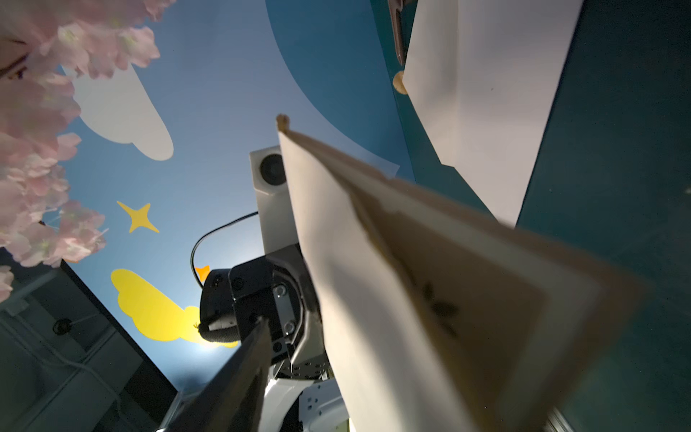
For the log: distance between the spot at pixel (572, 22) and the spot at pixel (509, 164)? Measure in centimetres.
about 10.2 cm
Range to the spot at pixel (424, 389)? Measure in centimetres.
about 6.2 cm
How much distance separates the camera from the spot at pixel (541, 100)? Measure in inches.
about 6.0 in
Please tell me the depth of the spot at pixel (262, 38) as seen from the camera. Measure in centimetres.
about 50.9 cm
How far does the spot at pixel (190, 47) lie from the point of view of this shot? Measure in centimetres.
about 51.7 cm
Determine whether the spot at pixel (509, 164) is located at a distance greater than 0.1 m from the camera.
yes
